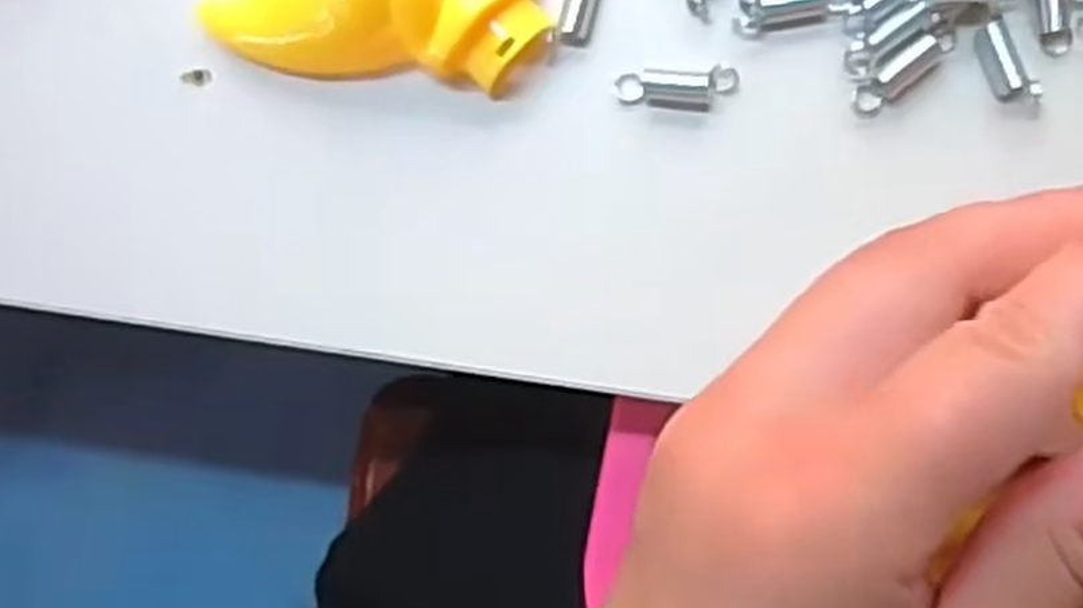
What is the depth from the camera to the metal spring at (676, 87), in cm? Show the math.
Edges: (615, 93), (738, 88)
Actual span parallel to the image plane ≈ 2.8 cm
Span in the image = sqrt((738 - 615)^2 + (93 - 88)^2) = 123 px
Focal length ≈ 1080 px
Distance from the camera = focal length * actual span / span in the image = 1080 * 2.8 / 123 = 24.6 cm
